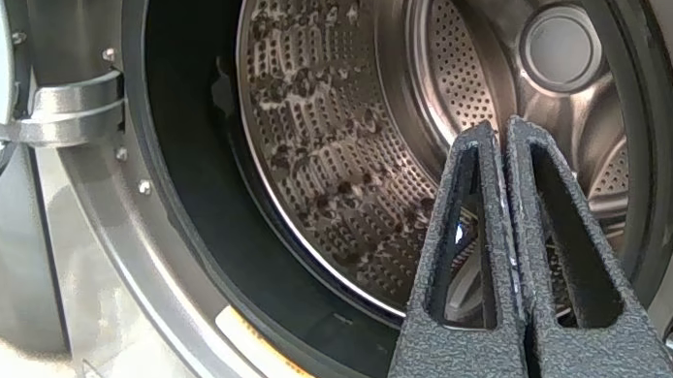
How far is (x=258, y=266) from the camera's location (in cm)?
59.7

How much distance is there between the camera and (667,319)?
325mm

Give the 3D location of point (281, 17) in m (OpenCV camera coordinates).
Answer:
(-0.046, -0.151, 0.560)

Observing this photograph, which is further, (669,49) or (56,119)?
(56,119)

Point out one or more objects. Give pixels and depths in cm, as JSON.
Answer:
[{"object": "hinges", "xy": [52, 107], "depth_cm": 53.6}]

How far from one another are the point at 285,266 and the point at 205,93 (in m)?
0.173

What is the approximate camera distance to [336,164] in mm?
621

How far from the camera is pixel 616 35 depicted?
0.303m

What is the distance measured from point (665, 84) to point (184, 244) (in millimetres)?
448

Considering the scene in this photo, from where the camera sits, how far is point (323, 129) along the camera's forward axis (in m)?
0.614

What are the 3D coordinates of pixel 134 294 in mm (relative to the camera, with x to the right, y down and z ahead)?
(-182, 97, 623)

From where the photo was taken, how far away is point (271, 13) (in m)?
0.556

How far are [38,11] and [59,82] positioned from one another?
2.37 inches

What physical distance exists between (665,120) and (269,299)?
39.0 cm

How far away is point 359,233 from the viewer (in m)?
0.622

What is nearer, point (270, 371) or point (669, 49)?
point (669, 49)

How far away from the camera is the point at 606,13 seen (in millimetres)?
303
